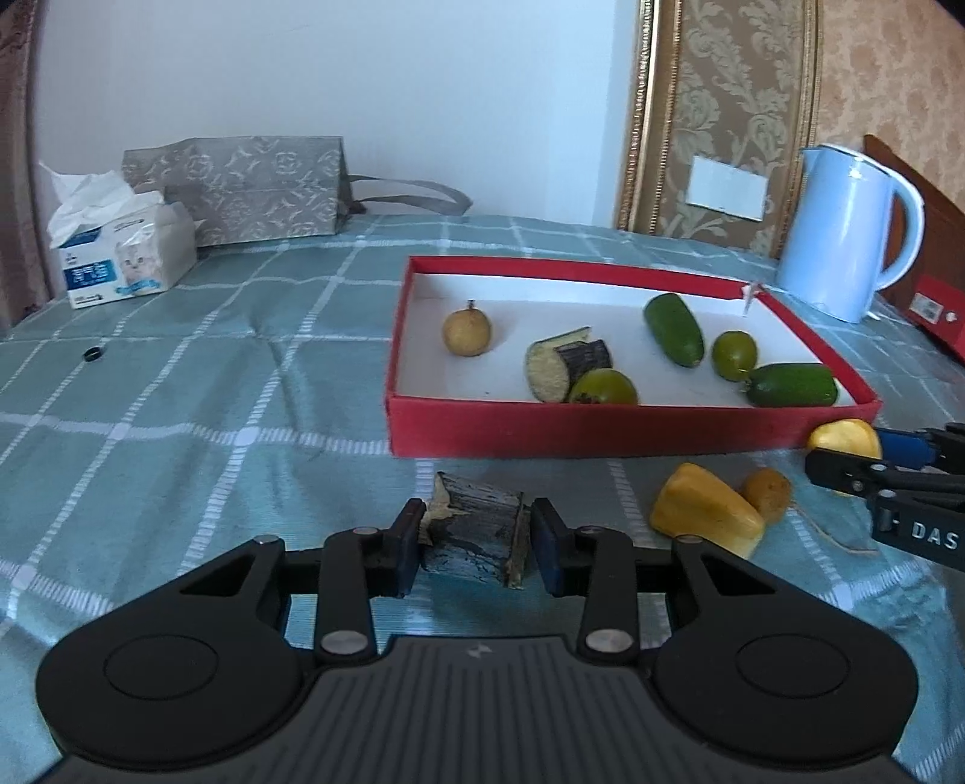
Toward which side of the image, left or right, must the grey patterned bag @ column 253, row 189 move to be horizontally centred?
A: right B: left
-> A
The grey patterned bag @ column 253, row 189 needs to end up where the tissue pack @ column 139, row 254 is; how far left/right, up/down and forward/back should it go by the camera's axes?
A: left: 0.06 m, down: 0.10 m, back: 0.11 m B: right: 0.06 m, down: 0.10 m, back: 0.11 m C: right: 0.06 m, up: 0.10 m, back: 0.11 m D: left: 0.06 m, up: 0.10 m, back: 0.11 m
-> A
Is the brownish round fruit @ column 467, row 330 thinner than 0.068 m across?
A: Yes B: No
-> A
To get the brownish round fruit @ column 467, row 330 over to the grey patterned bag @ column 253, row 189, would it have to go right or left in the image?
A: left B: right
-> A
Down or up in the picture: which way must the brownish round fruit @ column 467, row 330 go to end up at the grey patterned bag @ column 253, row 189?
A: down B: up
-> B
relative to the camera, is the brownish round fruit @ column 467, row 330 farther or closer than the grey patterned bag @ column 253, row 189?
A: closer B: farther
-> A
